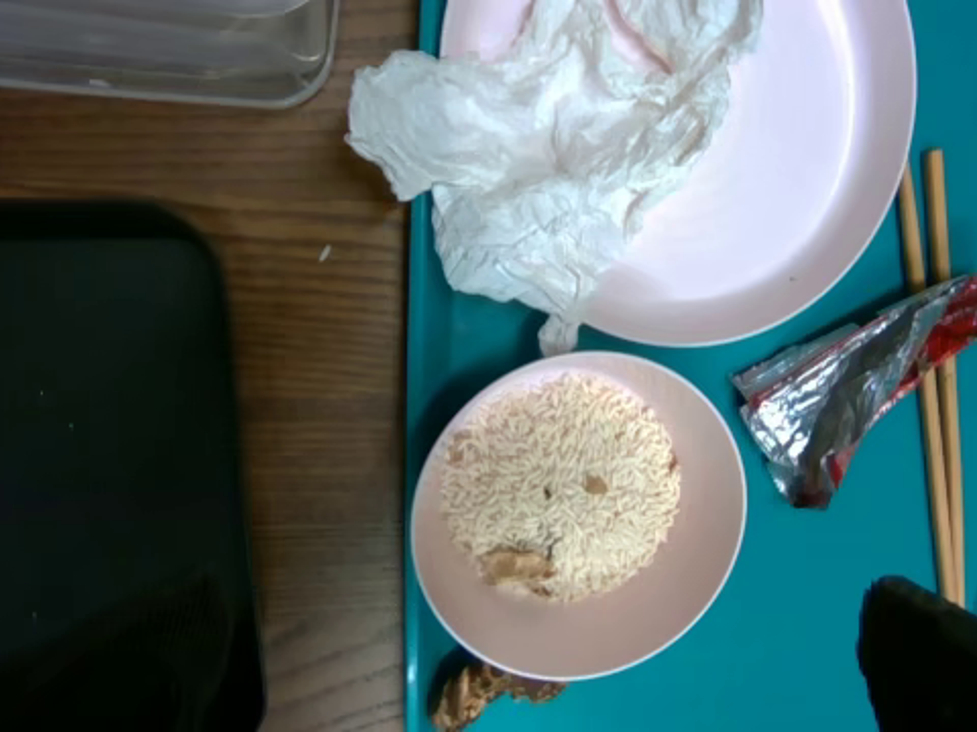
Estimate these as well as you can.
1. Report fingertip-to-napkin at [546, 143] range. Report lengths in mm. A rough figure will do.
about 179 millimeters
